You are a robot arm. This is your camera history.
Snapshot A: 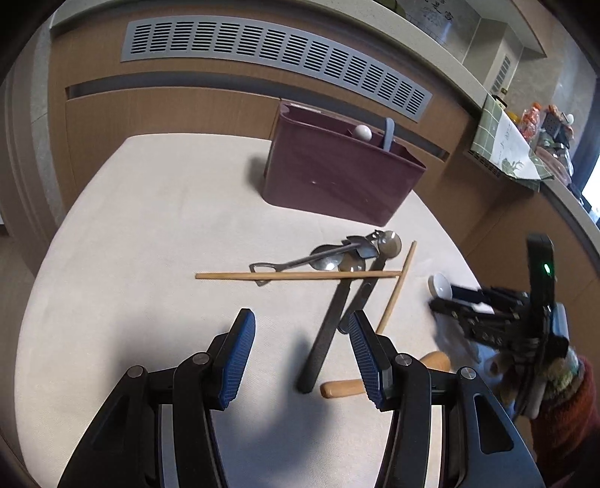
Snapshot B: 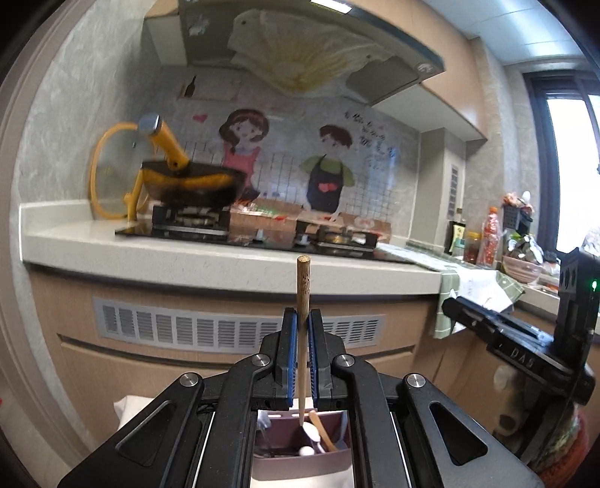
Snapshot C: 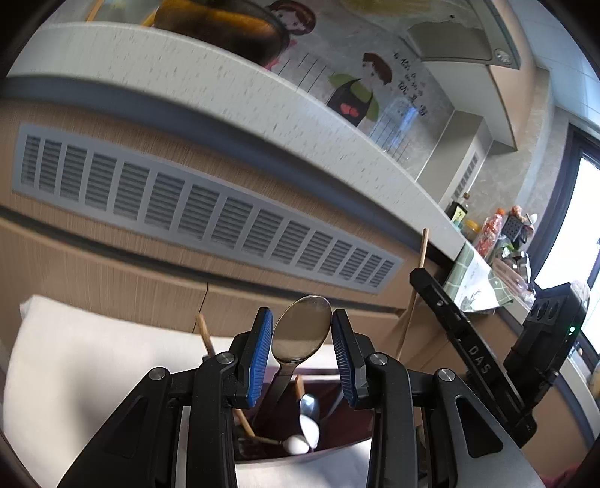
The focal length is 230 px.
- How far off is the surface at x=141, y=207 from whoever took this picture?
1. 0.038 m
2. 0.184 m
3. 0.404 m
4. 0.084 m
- 2
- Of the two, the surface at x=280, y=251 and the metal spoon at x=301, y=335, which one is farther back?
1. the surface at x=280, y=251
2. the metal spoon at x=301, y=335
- 1
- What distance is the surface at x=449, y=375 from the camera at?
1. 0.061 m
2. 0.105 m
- 1
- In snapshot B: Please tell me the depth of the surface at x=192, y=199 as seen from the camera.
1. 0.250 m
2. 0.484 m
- 2
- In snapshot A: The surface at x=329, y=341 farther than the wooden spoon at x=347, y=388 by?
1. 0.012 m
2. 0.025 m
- 2
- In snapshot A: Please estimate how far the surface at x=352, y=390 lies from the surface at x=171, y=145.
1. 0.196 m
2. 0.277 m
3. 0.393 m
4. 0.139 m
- 3
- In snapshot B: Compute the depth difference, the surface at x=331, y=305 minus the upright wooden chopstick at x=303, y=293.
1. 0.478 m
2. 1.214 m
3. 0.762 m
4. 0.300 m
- 4
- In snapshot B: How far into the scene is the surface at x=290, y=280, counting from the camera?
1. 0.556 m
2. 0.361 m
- 2
